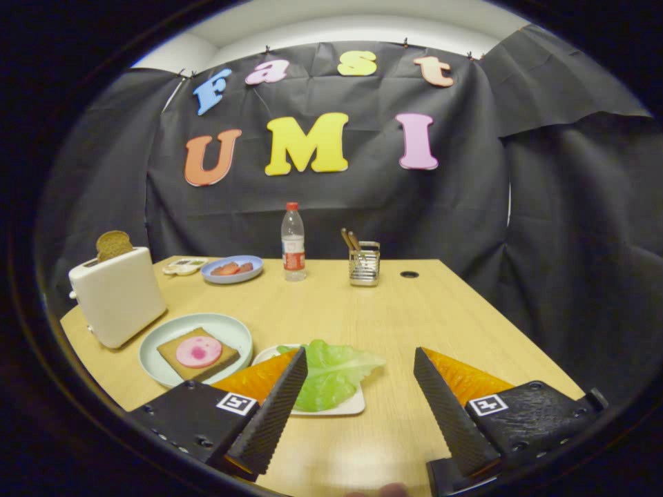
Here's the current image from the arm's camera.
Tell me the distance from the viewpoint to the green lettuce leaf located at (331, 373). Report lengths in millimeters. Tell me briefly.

Approximately 232 mm.

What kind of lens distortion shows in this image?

Wide-angle fisheye distortion

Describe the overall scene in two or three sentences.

A two-fingered gripper reaches over a light wooden table set with food and kitchen items, including a white toaster, a bottle, a metal utensil holder and several dishes. Black fabric hangs behind the table, decorated with large colourful letters.

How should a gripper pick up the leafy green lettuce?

Gently, with a light pinch to avoid tearing

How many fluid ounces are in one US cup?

8 fluid ounces

